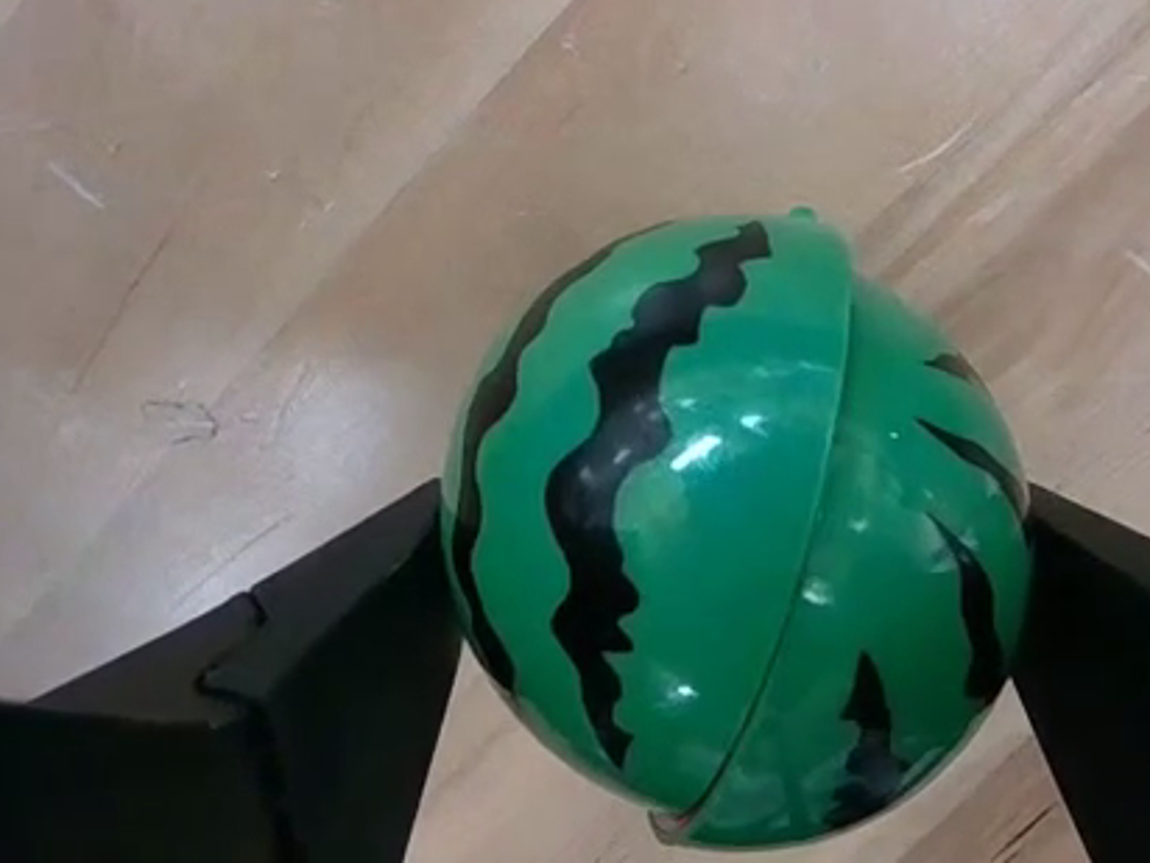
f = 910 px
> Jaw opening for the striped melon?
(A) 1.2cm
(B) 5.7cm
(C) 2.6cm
B
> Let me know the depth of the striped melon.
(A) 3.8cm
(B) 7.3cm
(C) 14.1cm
B
